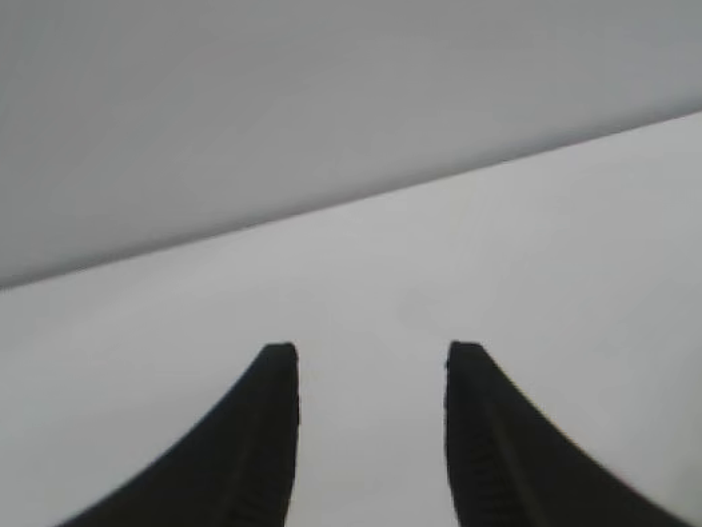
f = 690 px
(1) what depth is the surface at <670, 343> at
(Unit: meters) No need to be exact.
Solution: 0.33 m.
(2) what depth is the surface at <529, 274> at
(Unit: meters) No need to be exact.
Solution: 0.37 m.
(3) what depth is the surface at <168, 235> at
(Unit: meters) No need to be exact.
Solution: 0.44 m.
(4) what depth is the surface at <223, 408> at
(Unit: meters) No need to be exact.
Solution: 0.10 m.
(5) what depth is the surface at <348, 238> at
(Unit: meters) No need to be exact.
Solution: 0.40 m.
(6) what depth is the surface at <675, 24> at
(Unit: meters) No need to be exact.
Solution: 0.41 m.
